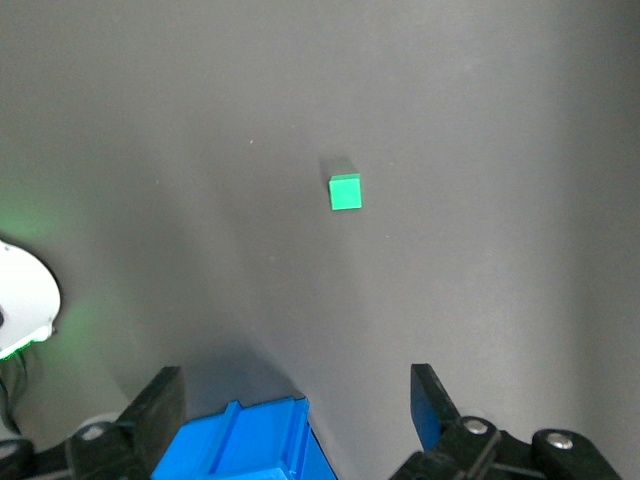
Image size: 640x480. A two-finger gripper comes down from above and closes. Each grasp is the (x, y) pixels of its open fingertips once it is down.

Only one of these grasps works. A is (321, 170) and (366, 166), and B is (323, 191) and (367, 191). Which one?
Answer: B

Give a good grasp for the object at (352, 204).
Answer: [[323, 192], [368, 188]]

